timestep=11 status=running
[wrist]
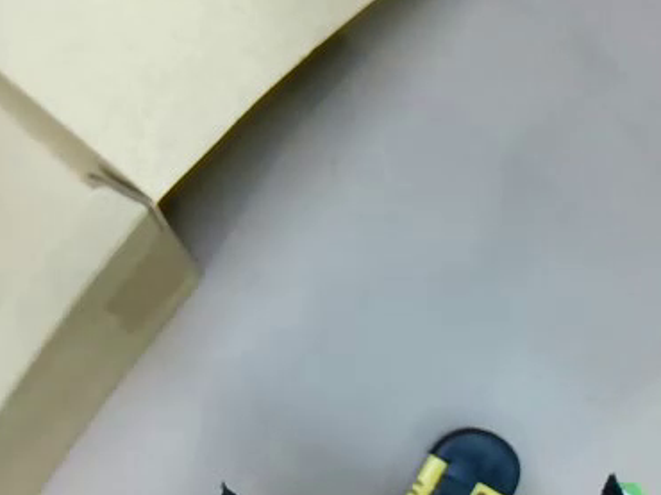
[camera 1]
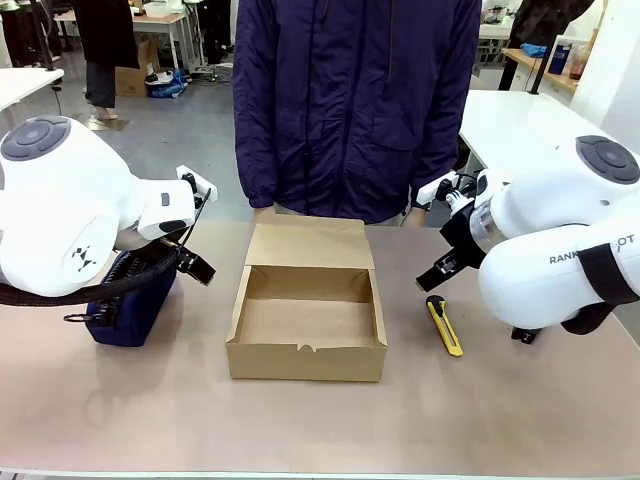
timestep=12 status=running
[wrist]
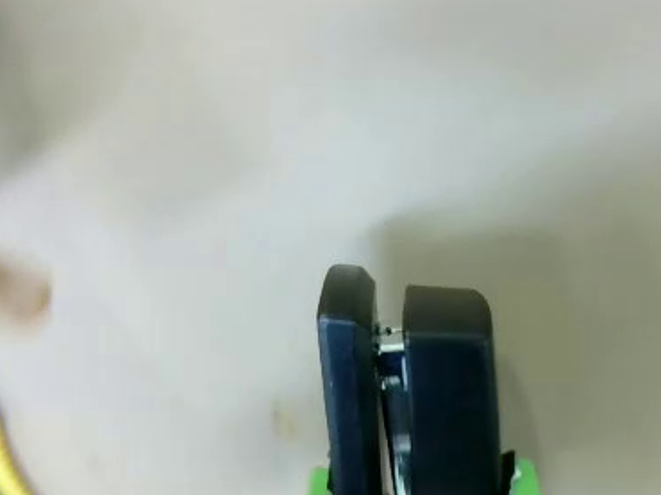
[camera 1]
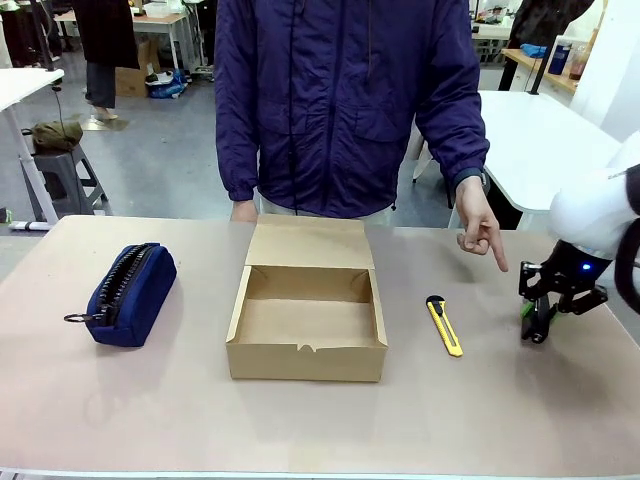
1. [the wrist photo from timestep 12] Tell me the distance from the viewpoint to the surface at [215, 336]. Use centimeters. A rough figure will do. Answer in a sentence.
The z-distance from the camera to the surface at [215, 336] is 19 cm.
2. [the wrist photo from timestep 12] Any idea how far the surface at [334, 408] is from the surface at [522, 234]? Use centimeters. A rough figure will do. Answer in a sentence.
Measured in 3D, the distance from the surface at [334, 408] to the surface at [522, 234] is 7 cm.
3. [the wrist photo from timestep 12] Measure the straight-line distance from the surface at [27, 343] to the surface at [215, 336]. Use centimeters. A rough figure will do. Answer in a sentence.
As the crow flies, the surface at [27, 343] to the surface at [215, 336] is 7 cm.
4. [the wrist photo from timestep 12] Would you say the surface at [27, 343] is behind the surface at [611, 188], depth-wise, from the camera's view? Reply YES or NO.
YES
